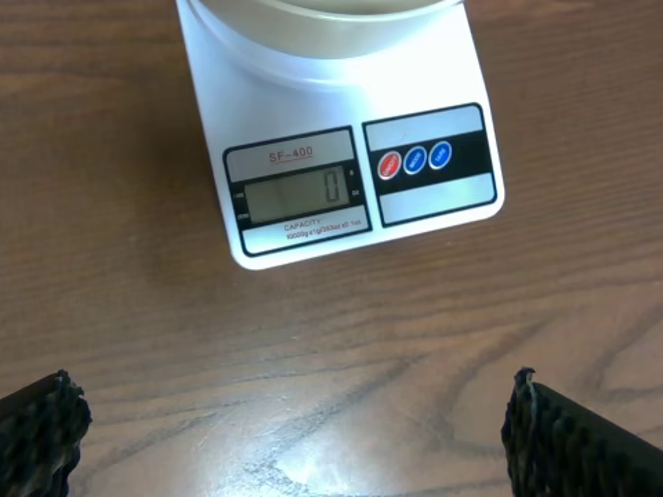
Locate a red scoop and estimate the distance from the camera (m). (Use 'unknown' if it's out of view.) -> unknown
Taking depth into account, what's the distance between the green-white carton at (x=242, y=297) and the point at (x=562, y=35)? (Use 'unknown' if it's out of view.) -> unknown
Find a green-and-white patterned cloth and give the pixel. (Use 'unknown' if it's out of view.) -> unknown
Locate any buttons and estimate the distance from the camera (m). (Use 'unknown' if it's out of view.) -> (x=415, y=160), 0.238 m
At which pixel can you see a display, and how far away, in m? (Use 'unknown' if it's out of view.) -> (x=294, y=193), 0.225 m
